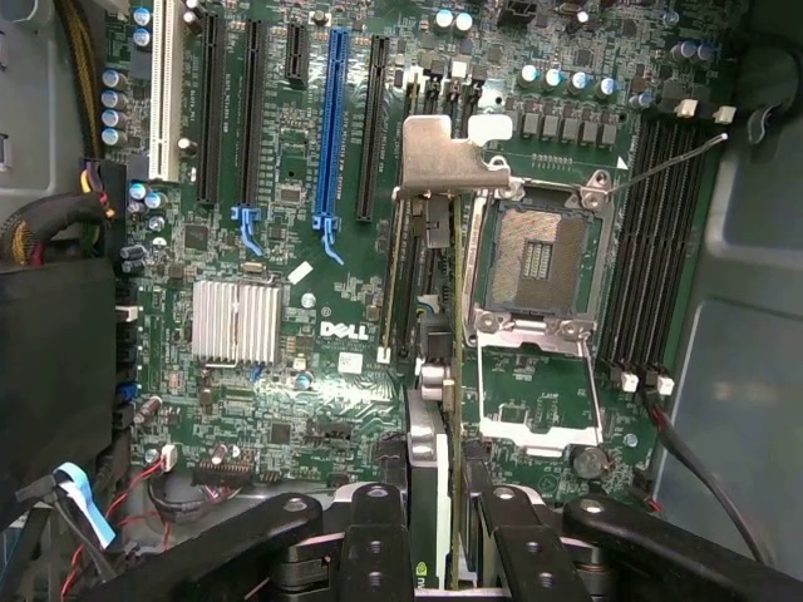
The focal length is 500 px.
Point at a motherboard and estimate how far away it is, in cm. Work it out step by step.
Pixel: (319, 291)
Edge pixels: (123, 252), (696, 252)
Span in pixels = 696 - 123 = 573 px
Actual span: about 30.6 cm
Depth = focal length * actual span / span in pixels = 500 * 30.6 / 573 = 26.7 cm
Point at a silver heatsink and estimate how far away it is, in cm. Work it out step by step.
Pixel: (235, 316)
Edge pixels: (194, 320), (280, 325)
Span in pixels = sqrt((280 - 194)^2 + (325 - 320)^2) = 86 px
Actual span: about 4.6 cm
Depth = focal length * actual span / span in pixels = 500 * 4.6 / 86 = 26.7 cm
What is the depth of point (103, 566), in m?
0.182
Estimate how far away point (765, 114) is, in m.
0.237
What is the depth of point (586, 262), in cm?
27.0
